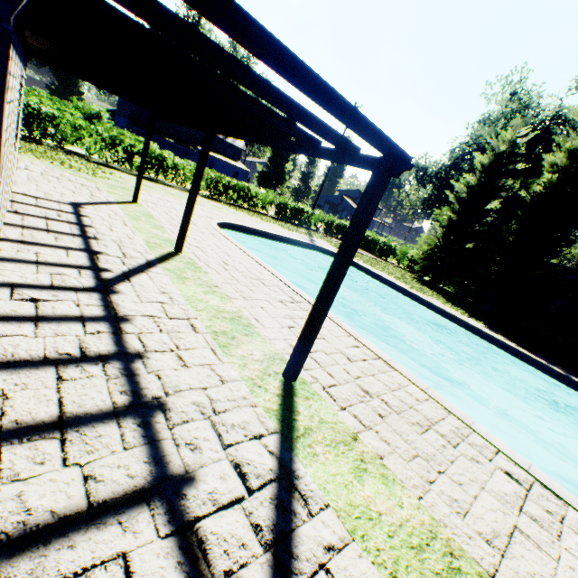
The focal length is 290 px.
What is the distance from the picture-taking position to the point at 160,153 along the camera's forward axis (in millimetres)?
17797

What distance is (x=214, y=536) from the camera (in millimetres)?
2006

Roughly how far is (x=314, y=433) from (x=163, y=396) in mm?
1696

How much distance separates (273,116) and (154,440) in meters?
3.93

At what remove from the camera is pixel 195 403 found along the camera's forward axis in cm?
303

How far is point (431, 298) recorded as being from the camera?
16.3m

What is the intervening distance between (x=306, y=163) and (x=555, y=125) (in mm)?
46931

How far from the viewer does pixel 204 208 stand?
15.4 m

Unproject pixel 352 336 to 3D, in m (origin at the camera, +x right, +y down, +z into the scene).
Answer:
(1.42, 1.05, 6.43)

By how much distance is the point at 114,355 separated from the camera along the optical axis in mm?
3217

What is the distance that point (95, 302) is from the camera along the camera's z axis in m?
3.98

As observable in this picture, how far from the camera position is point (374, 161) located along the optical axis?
3.29 meters

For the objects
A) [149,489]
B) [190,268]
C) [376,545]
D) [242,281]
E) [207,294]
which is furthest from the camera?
[242,281]

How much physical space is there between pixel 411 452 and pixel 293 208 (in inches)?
950

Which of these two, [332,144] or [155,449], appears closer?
[155,449]

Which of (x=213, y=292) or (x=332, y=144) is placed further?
(x=213, y=292)

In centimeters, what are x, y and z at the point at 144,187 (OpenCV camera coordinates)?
(-717, -506, 1439)

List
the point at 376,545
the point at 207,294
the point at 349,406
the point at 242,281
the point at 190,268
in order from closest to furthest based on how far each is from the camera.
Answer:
the point at 376,545 < the point at 349,406 < the point at 207,294 < the point at 190,268 < the point at 242,281

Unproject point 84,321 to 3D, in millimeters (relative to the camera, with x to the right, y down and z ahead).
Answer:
(-2516, 394, 3555)

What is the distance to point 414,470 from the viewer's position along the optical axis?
3338 mm

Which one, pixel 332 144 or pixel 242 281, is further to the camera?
pixel 242 281

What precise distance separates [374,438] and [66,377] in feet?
11.3

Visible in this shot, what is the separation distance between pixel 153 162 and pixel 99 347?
1893 centimetres
